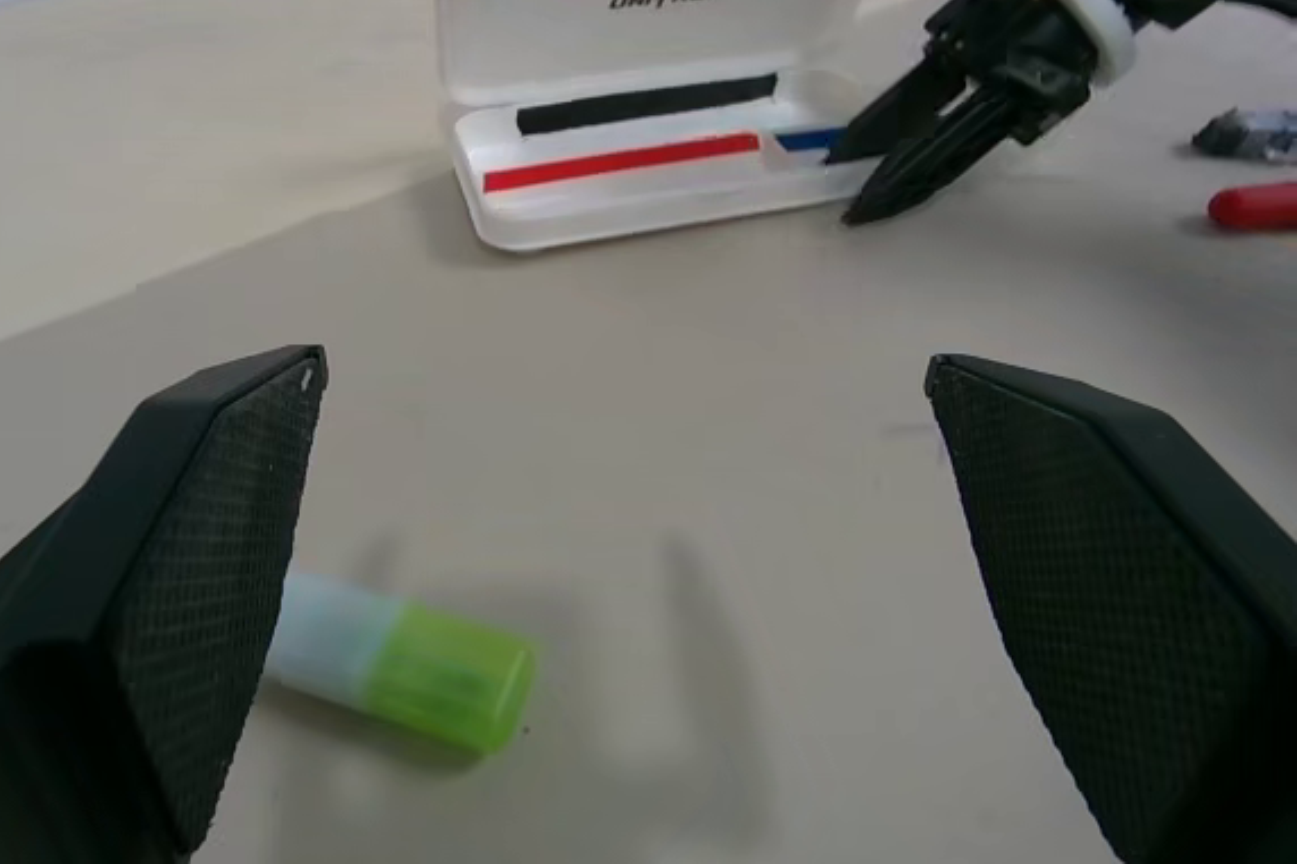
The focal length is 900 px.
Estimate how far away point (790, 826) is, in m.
0.185
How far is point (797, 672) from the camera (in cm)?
21.2
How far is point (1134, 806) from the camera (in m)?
0.067
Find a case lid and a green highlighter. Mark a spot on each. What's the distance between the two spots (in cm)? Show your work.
Case lid: pixel (568, 7), depth ~ 35.3 cm
Green highlighter: pixel (447, 676), depth ~ 20.0 cm
Difference in the image plane ~ 20.7 cm
Depth difference = 35.3 - 20.0 = 15.3 cm
Distance = sqrt(difference in the image plane**2 + depth difference**2) = sqrt(20.7**2 + 15.3**2) = 25.7 cm
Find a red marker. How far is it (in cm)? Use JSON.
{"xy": [1259, 207], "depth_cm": 34.7}
